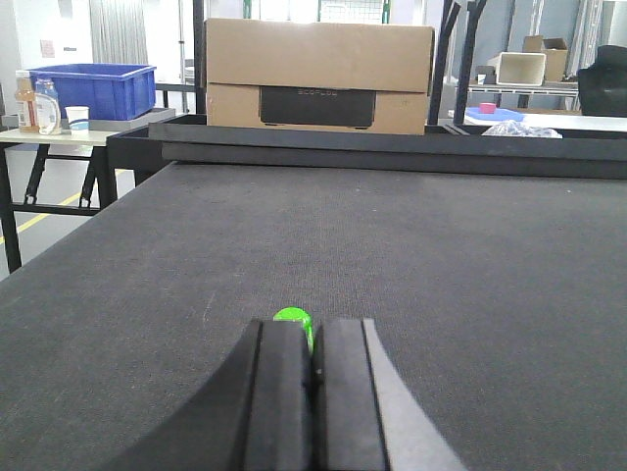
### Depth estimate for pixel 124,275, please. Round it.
Approximately 51 cm.

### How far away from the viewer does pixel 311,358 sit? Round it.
Approximately 10 cm.

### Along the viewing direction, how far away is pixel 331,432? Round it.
Approximately 8 cm.

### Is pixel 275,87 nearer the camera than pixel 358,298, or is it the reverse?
Pixel 358,298.

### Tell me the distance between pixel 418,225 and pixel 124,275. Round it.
Approximately 40 cm.

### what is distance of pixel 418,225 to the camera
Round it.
Approximately 69 cm.

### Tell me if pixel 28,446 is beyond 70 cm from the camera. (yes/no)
No.

